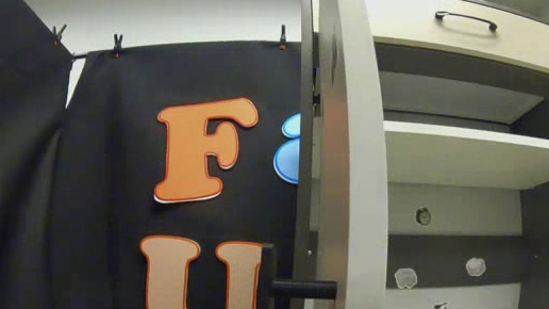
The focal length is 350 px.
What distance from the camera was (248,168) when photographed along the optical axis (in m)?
0.69

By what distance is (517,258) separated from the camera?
45.7 cm

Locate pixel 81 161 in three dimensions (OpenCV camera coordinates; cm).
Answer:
(-44.4, 0.5, 69.9)

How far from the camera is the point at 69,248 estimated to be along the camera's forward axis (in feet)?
2.09

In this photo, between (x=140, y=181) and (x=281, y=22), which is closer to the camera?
(x=140, y=181)

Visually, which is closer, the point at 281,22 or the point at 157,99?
the point at 157,99

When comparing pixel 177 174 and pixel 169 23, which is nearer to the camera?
pixel 177 174

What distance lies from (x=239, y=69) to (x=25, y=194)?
611mm

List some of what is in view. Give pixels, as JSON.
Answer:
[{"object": "white shoe cabinet", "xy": [481, 153]}]

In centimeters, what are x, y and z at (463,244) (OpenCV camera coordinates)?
(30.9, 15.2, 47.3)

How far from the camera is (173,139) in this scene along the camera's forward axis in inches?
28.11

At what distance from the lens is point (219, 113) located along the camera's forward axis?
732 mm

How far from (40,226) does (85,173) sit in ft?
0.60

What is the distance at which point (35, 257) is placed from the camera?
0.60 metres

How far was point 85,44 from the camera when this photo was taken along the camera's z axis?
96.9 centimetres

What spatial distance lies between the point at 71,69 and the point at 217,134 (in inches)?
22.20

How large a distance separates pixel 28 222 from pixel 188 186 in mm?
404

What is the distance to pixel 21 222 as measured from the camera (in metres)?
0.61
